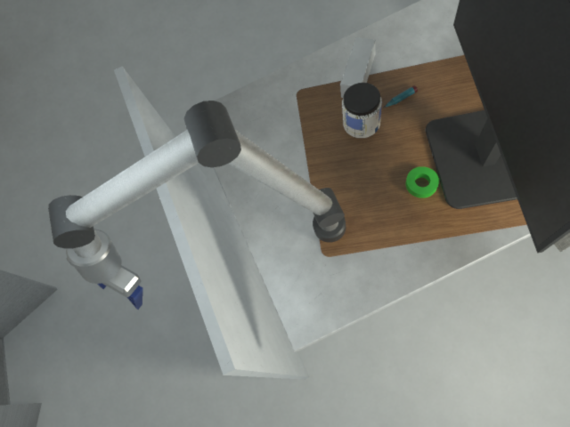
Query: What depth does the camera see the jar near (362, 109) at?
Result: Approx. 88.2cm
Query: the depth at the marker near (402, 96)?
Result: Approx. 97.8cm
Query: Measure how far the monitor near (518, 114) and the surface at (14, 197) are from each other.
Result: Approx. 218.3cm
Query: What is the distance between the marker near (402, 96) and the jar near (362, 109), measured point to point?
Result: Approx. 15.7cm
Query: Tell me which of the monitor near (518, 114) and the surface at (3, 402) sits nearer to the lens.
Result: The monitor near (518, 114)
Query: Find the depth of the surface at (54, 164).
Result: Approx. 208.1cm
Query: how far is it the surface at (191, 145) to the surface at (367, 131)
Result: Approx. 55.7cm
